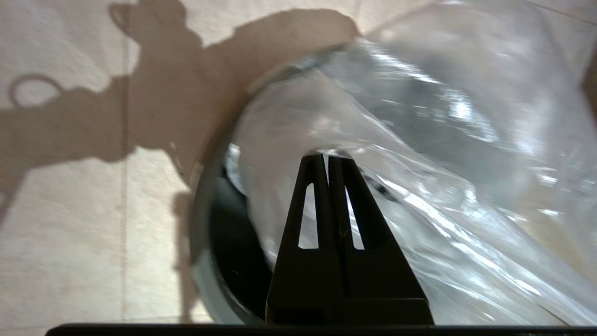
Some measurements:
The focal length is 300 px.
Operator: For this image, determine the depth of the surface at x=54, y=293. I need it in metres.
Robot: 0.448 m.
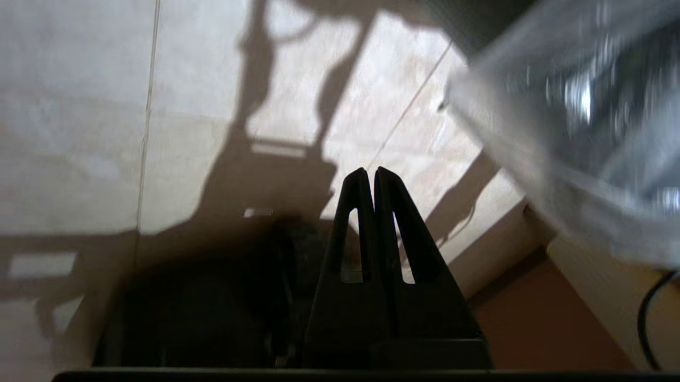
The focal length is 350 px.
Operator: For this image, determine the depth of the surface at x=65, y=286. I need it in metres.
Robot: 0.527 m.
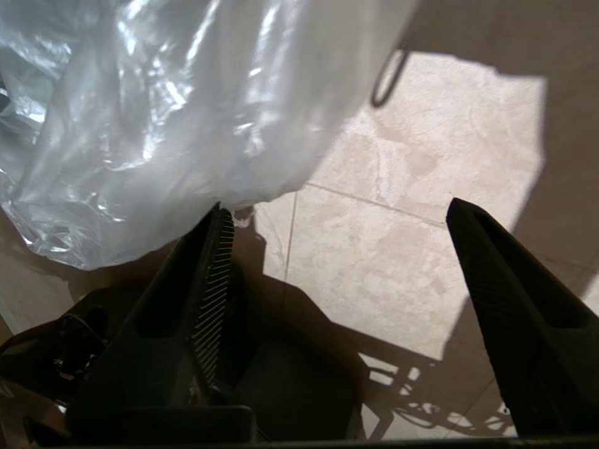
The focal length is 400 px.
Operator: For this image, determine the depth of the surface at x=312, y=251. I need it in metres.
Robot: 0.501 m.
